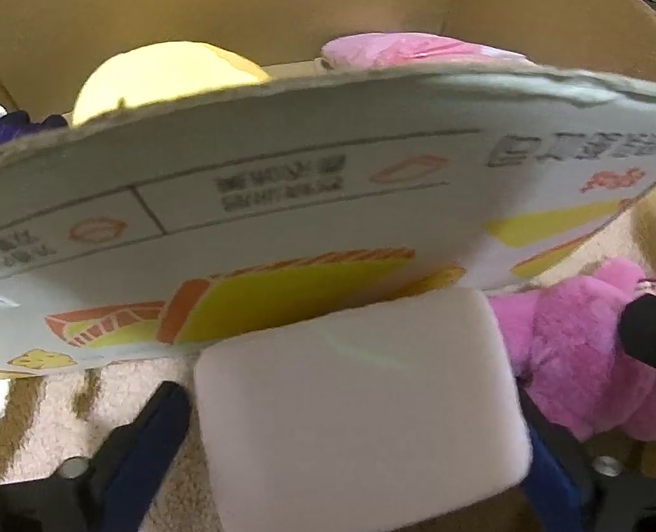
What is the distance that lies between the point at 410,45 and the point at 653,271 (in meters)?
0.159

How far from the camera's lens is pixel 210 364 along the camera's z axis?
0.279 ft

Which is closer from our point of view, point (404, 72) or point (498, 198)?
point (404, 72)

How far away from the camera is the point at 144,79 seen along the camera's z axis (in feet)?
0.390

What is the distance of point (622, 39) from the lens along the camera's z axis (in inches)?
2.92

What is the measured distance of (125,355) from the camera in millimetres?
113

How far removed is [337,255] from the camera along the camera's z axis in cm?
7.1

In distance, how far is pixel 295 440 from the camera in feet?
0.246

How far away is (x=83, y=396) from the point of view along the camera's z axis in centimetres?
12.2

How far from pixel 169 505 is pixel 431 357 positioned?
10.2cm

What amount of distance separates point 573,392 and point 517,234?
5.7 cm

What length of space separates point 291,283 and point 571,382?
0.091 metres

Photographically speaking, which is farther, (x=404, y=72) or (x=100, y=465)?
(x=100, y=465)

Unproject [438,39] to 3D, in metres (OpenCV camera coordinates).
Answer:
(0.038, -0.081, 0.118)

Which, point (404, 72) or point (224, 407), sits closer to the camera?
point (404, 72)

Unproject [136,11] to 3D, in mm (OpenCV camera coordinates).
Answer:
(-85, -113, 130)

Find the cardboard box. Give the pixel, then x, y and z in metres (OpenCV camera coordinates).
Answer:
(282,218), at (-0.006, -0.006, 0.053)

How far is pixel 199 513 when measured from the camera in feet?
0.351
